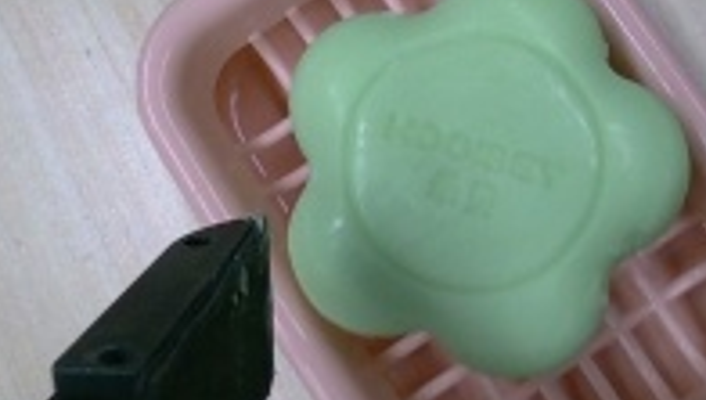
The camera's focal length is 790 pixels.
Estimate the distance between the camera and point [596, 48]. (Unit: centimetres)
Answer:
11.9 centimeters.
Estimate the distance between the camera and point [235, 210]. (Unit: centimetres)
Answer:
14.1 centimeters.
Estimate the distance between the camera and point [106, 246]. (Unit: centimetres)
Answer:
18.2 centimeters.
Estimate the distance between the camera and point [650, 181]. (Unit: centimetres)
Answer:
11.5 centimeters.
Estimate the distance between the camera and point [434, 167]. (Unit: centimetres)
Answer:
11.5 centimeters.
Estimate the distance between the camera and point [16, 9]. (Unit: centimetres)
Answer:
19.1 centimeters.
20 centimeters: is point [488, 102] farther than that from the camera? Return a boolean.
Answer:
False
